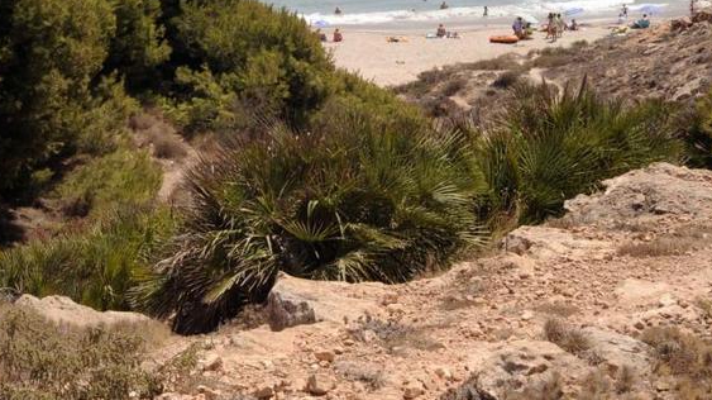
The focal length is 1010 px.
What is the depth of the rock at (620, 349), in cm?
516.4
